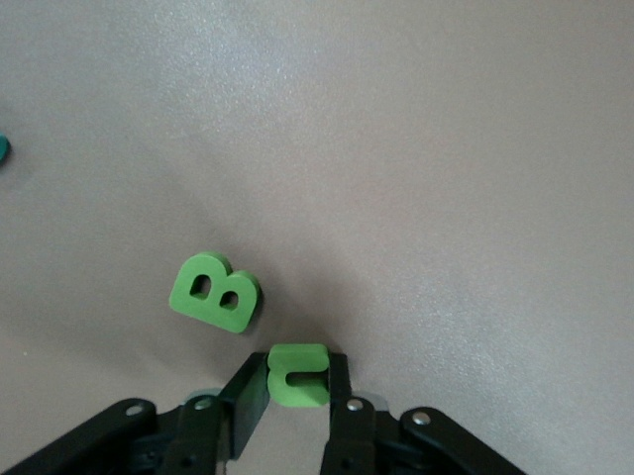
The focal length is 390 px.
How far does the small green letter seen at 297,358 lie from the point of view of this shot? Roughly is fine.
about 147mm
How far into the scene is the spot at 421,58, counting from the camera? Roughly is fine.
about 146mm
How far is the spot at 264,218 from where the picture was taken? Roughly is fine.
about 150mm
